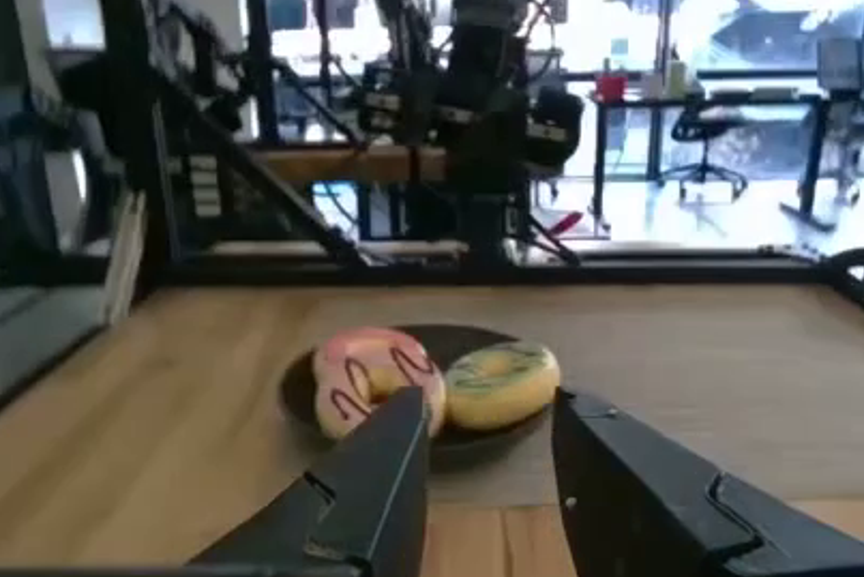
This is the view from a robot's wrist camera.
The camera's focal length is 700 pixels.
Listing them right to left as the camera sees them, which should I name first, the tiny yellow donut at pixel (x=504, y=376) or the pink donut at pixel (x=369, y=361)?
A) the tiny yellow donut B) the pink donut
A)
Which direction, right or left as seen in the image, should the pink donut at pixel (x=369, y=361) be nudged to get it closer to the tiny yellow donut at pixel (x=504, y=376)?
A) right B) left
A)
